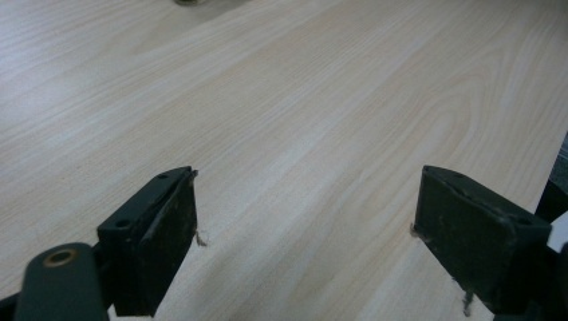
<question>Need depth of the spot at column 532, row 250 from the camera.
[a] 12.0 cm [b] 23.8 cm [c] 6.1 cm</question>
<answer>c</answer>
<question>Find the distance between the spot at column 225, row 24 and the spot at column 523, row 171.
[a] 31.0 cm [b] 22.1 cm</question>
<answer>b</answer>
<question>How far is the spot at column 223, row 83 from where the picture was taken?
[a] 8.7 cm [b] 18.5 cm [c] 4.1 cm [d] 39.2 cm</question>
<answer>b</answer>
